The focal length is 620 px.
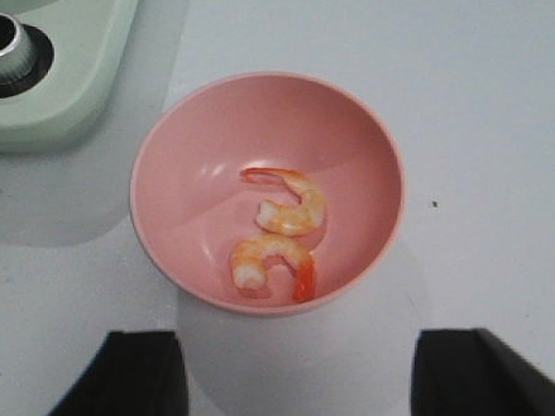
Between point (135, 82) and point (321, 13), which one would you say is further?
point (321, 13)

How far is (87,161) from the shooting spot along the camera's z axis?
381 mm

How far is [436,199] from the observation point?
1.204 ft

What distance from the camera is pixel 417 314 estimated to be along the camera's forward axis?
33.6 cm

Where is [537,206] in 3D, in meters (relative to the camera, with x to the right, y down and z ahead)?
(0.152, -0.001, 0.365)

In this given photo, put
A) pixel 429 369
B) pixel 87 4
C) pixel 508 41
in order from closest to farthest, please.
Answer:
pixel 429 369
pixel 87 4
pixel 508 41

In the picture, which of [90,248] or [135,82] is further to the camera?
[135,82]

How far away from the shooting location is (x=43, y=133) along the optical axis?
330 mm

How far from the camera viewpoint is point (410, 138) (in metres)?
0.387

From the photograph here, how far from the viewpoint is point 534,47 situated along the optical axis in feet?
1.378

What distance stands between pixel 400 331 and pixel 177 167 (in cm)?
14.8

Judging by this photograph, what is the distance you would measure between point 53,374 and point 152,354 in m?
0.249

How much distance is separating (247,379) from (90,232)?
4.91 inches

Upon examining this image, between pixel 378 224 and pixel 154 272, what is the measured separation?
0.422 feet

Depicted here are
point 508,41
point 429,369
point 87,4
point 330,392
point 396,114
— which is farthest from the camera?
point 508,41

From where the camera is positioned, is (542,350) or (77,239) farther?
(77,239)

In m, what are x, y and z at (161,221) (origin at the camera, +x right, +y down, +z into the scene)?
(-0.060, 0.007, 0.321)

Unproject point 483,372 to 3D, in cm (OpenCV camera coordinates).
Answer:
(3.1, 2.5, 9.5)

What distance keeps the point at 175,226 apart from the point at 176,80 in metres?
0.121

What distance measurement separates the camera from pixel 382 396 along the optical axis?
0.318 metres

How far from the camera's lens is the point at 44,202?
1.208ft

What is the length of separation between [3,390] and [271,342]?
0.138 metres

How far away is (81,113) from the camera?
0.336m
